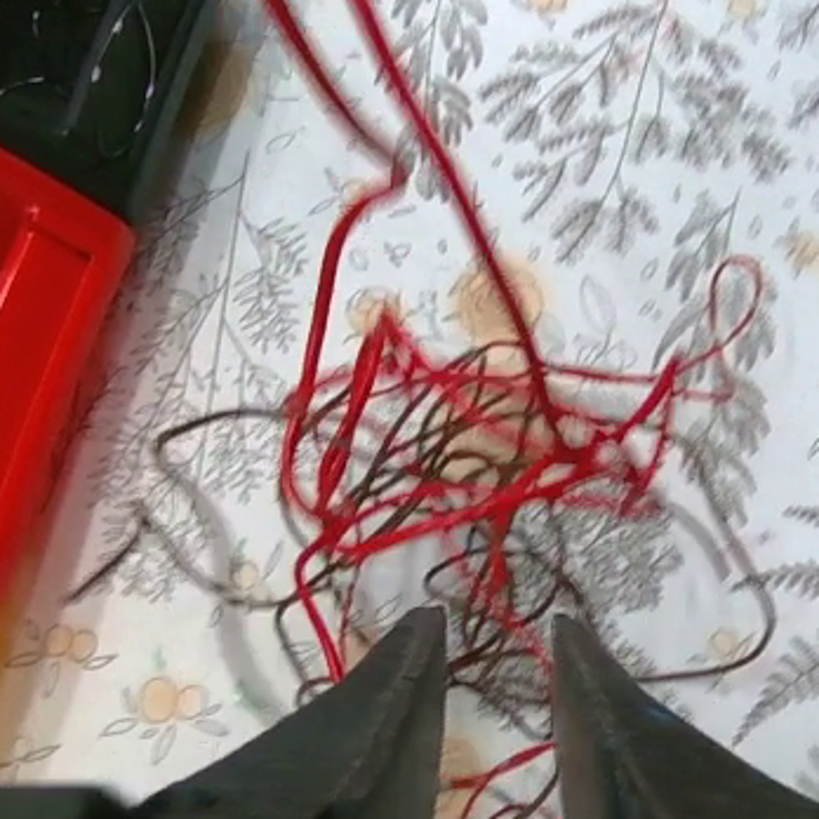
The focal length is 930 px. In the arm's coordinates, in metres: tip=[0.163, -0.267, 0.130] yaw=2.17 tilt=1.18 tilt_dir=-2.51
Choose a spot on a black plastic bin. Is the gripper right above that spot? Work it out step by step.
Black plastic bin: at (62, 55)
Going straight down, the gripper lands at: (528, 711)
Gap right in the picture ~ -0.163 m
Gap up in the picture ~ 0.225 m
Picture right, in the arm's axes = (cos(yaw), sin(yaw)) = (cos(2.17), sin(2.17)) = (-0.564, 0.826)
Picture up, in the arm's axes = (-sin(yaw), cos(yaw)) = (-0.826, -0.564)
Move = gap right * picture right + gap up * picture up = -0.163 * (-0.564, 0.826) + 0.225 * (-0.826, -0.564) = (-0.094, -0.262) m
New position = tip + move = (0.163, -0.267) + (-0.094, -0.262) = (0.069, -0.529) m
Distance to move = sqrt((-0.094)**2 + (-0.262)**2) = 0.278 m
Lined up (within 0.02 m)? 0.278 >= 0.02, so no
